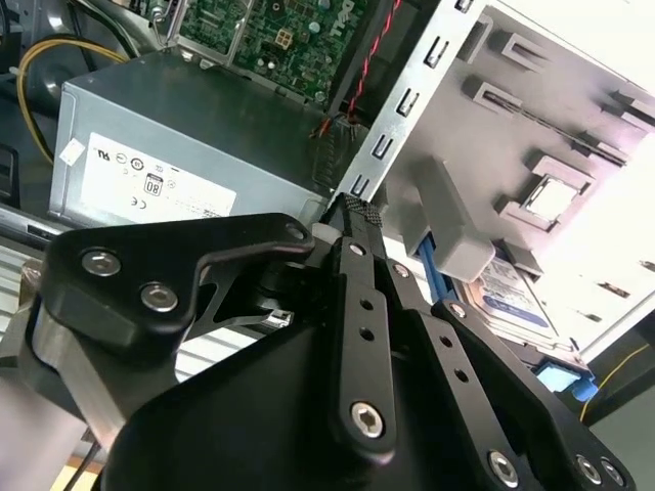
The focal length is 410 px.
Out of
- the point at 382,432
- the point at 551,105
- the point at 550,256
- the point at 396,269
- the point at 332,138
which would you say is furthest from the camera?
the point at 550,256

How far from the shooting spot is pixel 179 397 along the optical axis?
61 millimetres

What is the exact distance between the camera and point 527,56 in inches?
11.77

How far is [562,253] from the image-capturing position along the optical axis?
1.357ft

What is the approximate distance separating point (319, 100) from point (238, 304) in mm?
255

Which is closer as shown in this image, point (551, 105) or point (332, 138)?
point (332, 138)

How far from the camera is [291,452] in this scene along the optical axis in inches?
2.39

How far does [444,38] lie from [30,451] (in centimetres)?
45.6

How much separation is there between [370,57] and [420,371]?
135 millimetres

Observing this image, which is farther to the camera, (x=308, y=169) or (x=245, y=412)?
(x=308, y=169)

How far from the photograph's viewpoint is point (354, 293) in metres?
0.095

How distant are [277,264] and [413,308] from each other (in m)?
0.038

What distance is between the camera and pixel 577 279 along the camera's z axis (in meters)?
0.431

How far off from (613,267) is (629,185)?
0.095 m

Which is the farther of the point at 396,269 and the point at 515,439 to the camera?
the point at 396,269

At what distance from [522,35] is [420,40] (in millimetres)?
201

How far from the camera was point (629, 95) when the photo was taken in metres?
0.321

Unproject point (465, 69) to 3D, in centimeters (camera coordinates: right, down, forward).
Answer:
(11.0, -13.8, 31.9)

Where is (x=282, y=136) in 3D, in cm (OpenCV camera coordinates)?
(-2.7, -6.8, 25.7)

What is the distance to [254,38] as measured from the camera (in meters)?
0.300

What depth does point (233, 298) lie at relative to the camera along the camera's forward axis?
105mm

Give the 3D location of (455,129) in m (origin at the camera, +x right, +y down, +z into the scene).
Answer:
(0.111, -0.097, 0.344)

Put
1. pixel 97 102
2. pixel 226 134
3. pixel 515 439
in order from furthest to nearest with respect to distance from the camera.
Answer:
pixel 226 134
pixel 97 102
pixel 515 439
